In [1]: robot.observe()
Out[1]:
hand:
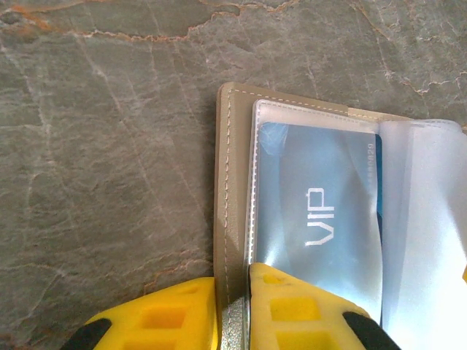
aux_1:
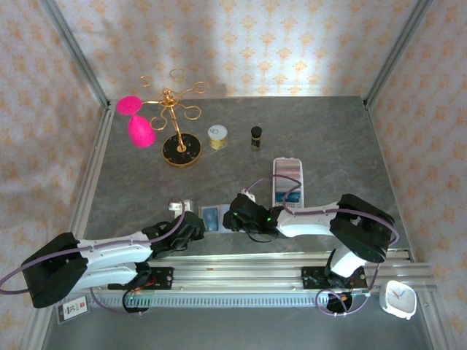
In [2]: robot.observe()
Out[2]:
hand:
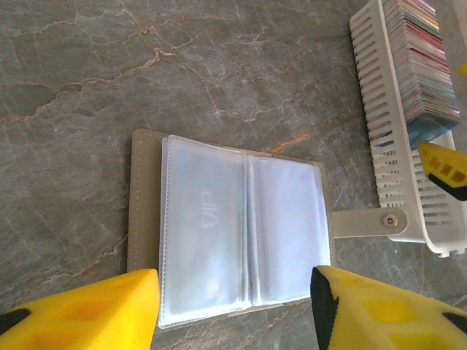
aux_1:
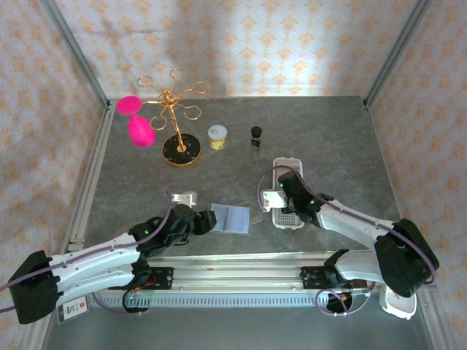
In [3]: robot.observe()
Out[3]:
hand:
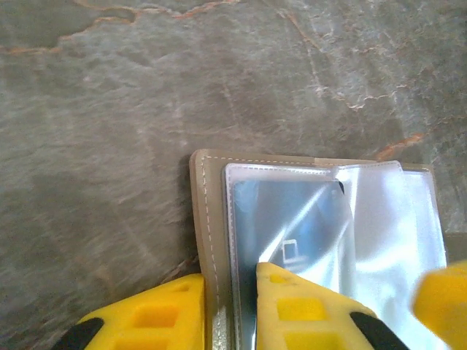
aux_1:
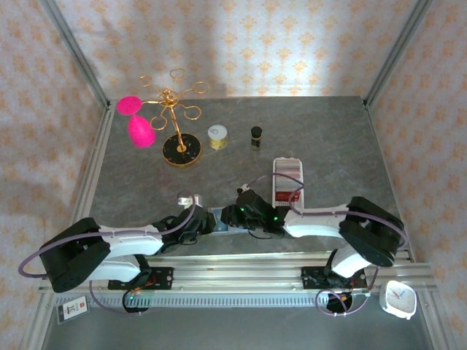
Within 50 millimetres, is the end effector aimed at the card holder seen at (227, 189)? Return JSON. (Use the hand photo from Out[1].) {"result": true}
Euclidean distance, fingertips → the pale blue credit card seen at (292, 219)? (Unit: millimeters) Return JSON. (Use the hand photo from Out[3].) {"result_mm": 33}
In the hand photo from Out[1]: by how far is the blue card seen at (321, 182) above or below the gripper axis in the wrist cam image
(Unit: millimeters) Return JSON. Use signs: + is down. {"down_mm": -23}
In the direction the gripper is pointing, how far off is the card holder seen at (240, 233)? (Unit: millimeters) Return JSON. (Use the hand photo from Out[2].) {"result_mm": 73}
